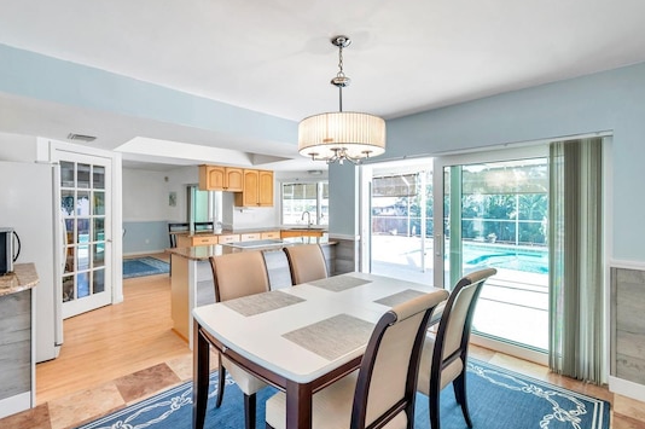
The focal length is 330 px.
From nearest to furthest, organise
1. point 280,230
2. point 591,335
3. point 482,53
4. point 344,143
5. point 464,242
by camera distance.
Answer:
point 344,143, point 482,53, point 591,335, point 464,242, point 280,230

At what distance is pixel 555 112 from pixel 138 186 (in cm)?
819

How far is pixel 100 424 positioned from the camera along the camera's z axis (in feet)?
6.62

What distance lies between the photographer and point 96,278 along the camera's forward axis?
4.08m

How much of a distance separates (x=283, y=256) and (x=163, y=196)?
5834 millimetres

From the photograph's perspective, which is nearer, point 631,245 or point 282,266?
point 631,245

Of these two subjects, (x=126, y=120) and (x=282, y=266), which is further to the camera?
(x=282, y=266)

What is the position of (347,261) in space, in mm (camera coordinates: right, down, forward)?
(299, 583, 4192)

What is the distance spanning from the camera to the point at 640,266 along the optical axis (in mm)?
2406

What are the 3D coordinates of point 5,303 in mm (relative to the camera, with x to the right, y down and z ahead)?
(-2067, 578, 2064)

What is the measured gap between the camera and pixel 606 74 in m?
2.46

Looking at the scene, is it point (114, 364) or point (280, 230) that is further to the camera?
point (280, 230)

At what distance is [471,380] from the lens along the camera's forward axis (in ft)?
8.83

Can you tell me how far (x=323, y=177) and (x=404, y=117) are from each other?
3347 mm

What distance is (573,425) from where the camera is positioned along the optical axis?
217cm

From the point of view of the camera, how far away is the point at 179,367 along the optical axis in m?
2.74

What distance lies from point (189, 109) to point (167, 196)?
6.24 m

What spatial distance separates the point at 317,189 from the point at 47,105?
5125 mm

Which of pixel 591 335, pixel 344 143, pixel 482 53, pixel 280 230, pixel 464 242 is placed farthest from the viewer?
pixel 280 230

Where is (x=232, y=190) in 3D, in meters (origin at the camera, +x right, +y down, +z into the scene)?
(-1.74, -0.47, 6.20)

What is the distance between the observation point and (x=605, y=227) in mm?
2599

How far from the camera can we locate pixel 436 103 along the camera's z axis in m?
3.17

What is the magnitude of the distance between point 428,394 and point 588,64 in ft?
8.04
